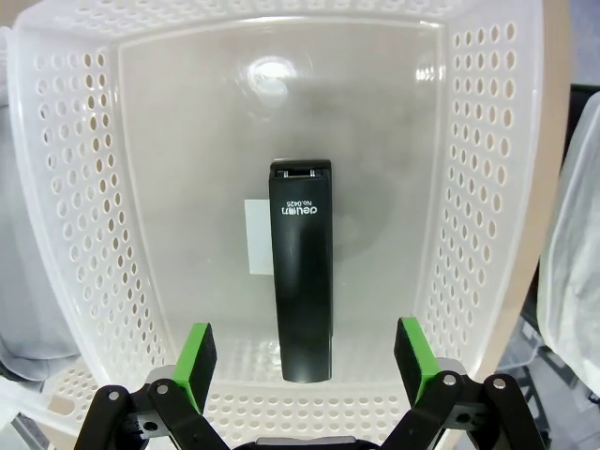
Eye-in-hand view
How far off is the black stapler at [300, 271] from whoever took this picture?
about 6.2 in
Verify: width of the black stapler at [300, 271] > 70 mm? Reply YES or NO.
NO
